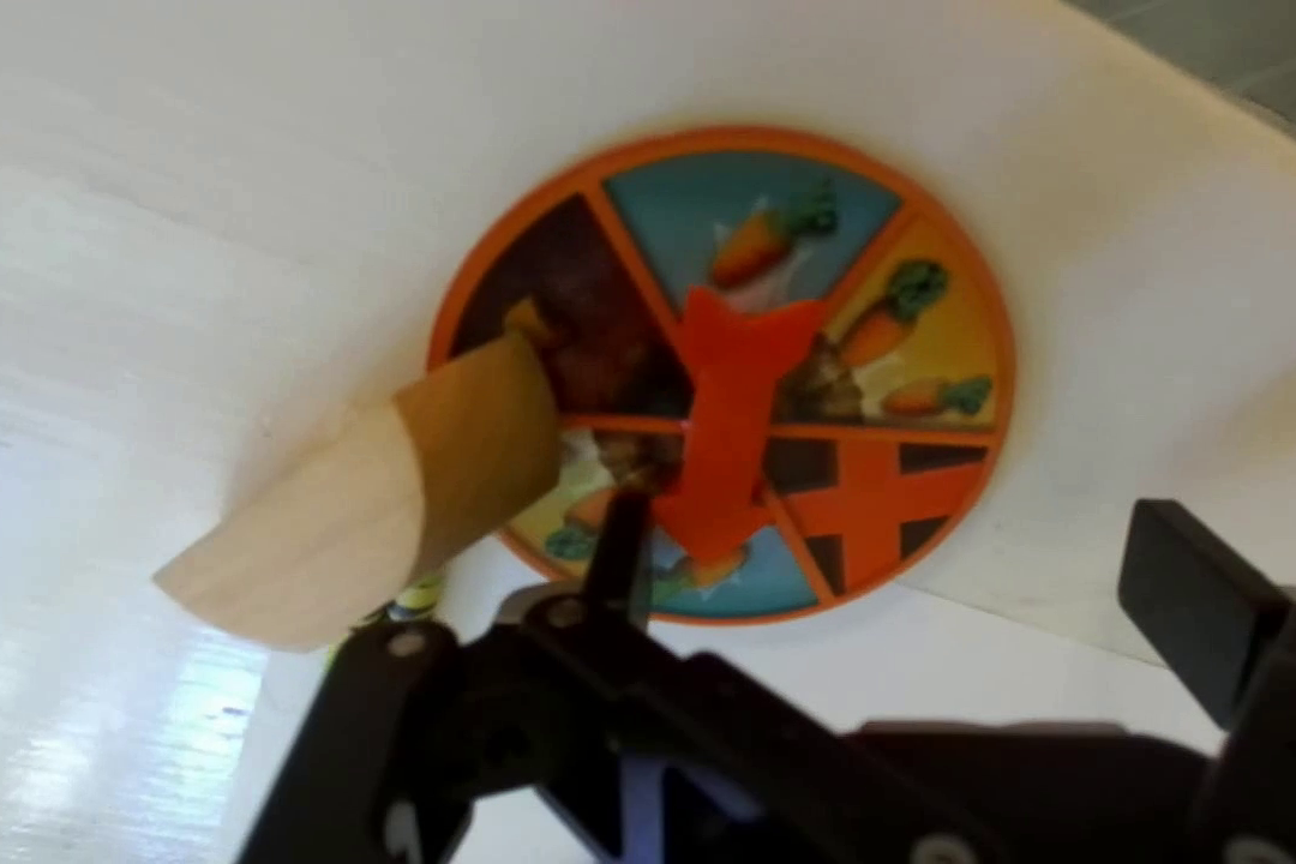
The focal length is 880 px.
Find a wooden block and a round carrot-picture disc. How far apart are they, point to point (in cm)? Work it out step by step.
Wooden block: pixel (438, 466), depth ≈ 12.7 cm
Round carrot-picture disc: pixel (757, 214), depth ≈ 12.9 cm
Offset across the image ≈ 5.9 cm
Depth offset = 12.9 - 12.7 = 0.2 cm
Distance = sqrt(offset across the image^2 + depth offset^2) = sqrt(5.9^2 + 0.2^2) = 5.9 cm
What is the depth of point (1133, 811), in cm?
8.4
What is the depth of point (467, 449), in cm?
13.1
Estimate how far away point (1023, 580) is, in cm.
18.0
